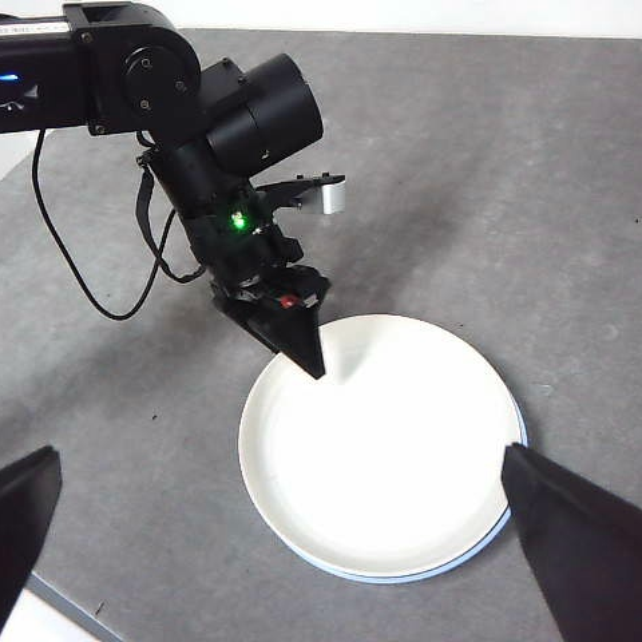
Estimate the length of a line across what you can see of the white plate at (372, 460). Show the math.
Actual size ≈ 20.8 cm
Opposite edges: (348, 576), (411, 319)
Size in the image = √((411 - 348)² + (576 - 319)²) = 265 px
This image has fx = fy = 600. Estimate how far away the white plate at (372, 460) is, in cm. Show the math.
Distance from the camera = focal length · actual size / size in the image = 600 · 20.8 / 265 = 47.1 cm
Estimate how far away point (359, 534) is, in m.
0.423
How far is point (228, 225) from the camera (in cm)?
39.4
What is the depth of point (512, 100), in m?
0.674
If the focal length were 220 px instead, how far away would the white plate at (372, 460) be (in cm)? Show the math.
Distance from the camera = focal length · actual size / size in the image = 220 · 20.8 / 265 = 17.3 cm
